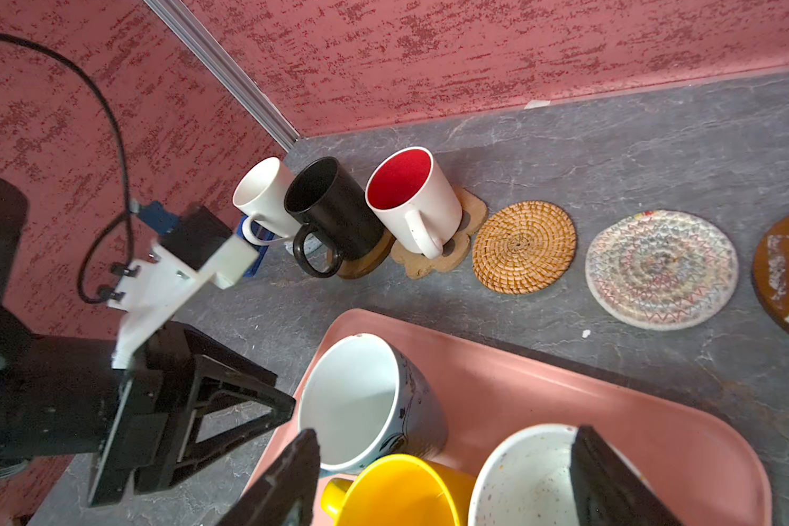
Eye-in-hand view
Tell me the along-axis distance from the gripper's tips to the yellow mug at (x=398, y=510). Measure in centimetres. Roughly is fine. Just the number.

8

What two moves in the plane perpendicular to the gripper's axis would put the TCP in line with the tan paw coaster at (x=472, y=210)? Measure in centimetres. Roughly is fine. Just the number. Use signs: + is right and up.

4, -7

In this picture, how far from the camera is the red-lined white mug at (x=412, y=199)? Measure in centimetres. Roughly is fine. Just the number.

35

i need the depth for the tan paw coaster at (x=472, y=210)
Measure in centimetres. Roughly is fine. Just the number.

42

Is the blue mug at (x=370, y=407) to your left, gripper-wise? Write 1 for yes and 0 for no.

1

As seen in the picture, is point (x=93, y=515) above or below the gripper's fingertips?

below

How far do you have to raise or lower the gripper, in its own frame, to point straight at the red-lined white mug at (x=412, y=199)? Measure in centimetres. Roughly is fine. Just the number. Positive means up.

-3

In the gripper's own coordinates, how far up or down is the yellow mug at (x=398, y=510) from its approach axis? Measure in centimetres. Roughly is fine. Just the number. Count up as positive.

-16

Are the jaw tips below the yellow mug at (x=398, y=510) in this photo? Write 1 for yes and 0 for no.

0

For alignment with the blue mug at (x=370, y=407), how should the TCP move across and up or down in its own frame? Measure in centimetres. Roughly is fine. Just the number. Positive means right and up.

-5, -14

